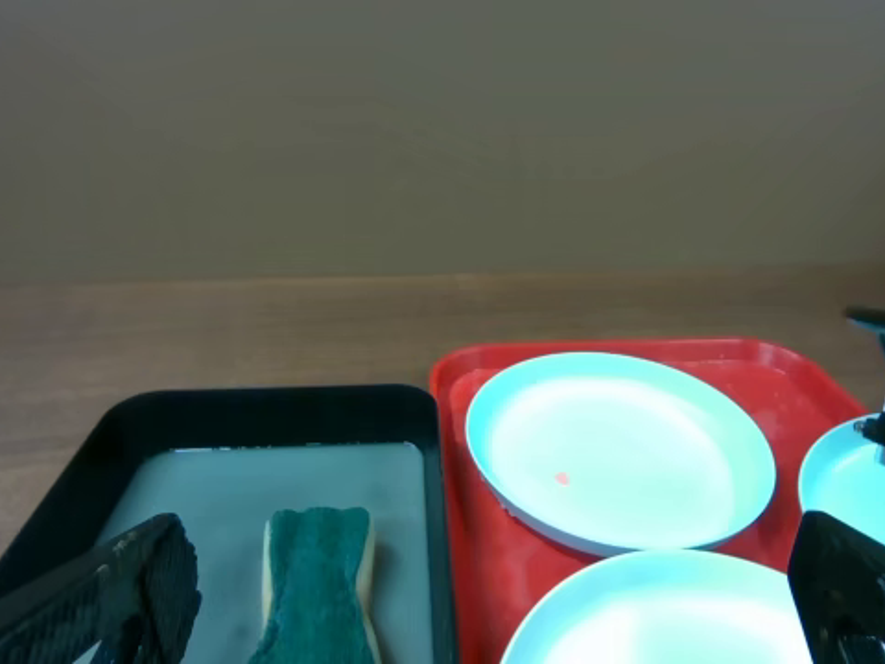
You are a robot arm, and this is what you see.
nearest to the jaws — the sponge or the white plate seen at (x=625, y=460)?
the sponge

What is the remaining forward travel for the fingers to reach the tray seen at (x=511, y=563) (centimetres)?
roughly 15 centimetres

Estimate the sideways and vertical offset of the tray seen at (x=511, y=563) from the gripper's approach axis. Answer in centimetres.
right: 1 centimetre, then down: 17 centimetres

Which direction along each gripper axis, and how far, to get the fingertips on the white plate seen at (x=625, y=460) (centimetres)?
right: 8 centimetres, then down: 17 centimetres, then forward: 23 centimetres

